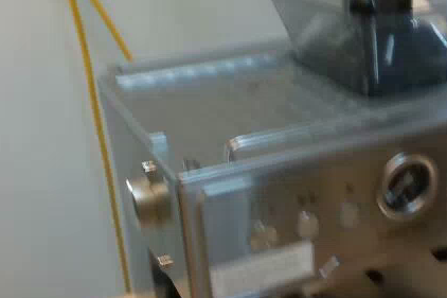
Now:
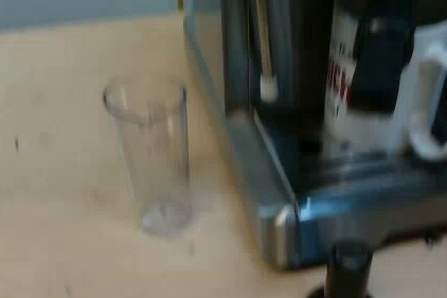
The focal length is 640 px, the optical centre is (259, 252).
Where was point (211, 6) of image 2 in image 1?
out of view
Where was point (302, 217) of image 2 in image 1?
out of view
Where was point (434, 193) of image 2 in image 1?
out of view
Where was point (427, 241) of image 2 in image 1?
out of view
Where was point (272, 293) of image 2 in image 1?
out of view
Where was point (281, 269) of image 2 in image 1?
out of view
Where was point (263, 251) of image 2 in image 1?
out of view
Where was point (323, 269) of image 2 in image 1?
out of view
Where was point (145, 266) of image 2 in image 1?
out of view
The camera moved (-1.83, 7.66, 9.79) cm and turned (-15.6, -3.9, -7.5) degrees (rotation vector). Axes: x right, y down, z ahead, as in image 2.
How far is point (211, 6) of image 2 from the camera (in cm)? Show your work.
In image 1: out of view, so can't triangulate
Depth by eye ≈ 48.5 cm
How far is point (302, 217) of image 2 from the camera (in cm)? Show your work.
In image 1: out of view, so can't triangulate
Depth by eye ≈ 41.2 cm
